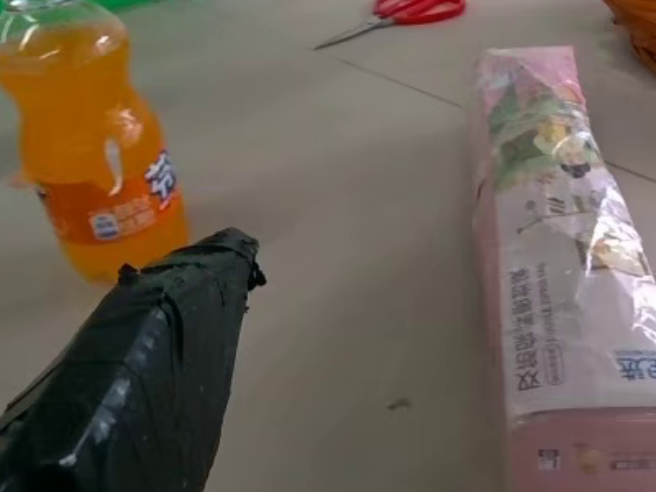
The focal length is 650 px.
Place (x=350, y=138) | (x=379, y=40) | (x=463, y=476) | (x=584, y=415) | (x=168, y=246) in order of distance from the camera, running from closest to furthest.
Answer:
(x=584, y=415)
(x=463, y=476)
(x=168, y=246)
(x=350, y=138)
(x=379, y=40)

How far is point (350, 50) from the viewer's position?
0.522 m

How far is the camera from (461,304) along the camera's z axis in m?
0.271

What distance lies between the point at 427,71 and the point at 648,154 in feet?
0.605

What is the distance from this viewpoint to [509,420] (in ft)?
0.581

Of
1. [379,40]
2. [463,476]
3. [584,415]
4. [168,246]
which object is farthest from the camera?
[379,40]

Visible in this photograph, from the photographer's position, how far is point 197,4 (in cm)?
66.1

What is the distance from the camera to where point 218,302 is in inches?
3.54

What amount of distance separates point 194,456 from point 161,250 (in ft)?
0.818

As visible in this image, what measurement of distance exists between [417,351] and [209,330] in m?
0.177

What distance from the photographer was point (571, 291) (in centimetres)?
20.0

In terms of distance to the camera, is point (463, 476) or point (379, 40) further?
point (379, 40)

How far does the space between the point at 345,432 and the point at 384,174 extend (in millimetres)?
171

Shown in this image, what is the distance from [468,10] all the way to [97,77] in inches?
15.66

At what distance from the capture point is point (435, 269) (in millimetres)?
290

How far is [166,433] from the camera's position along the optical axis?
0.239ft

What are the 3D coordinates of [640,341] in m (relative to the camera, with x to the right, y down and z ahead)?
(0.090, 0.028, 0.180)

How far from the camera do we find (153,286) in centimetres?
8.0

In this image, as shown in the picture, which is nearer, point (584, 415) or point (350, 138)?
point (584, 415)

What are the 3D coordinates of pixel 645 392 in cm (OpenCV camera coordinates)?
(8.4, 3.9, 16.7)

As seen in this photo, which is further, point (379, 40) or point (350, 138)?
point (379, 40)

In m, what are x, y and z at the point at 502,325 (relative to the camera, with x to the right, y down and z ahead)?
(0.055, 0.025, 0.203)
